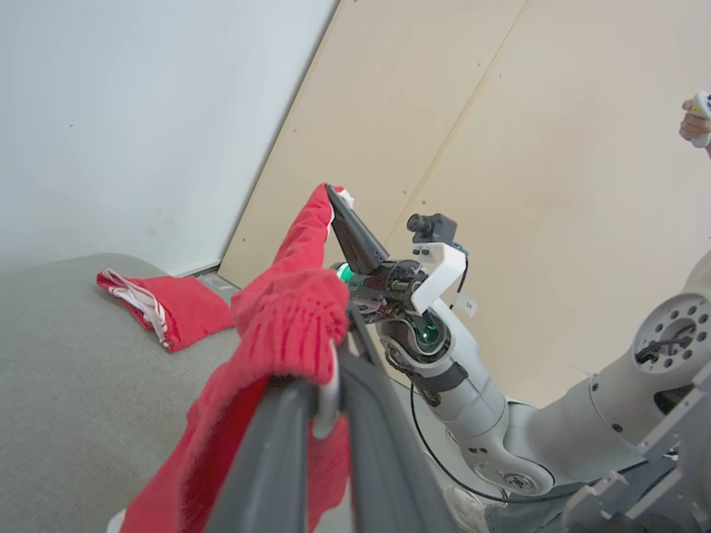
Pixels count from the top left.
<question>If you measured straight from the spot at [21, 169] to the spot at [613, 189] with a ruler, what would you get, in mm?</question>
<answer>Roughly 1674 mm</answer>
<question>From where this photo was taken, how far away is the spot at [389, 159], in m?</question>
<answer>Roughly 1.456 m</answer>
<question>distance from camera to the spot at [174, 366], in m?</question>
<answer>Roughly 0.493 m</answer>
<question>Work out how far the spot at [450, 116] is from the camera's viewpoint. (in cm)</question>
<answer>Roughly 136.0 cm</answer>
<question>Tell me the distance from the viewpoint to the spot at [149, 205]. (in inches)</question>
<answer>Roughly 38.2 in</answer>
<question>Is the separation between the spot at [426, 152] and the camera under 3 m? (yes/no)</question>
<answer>Yes</answer>
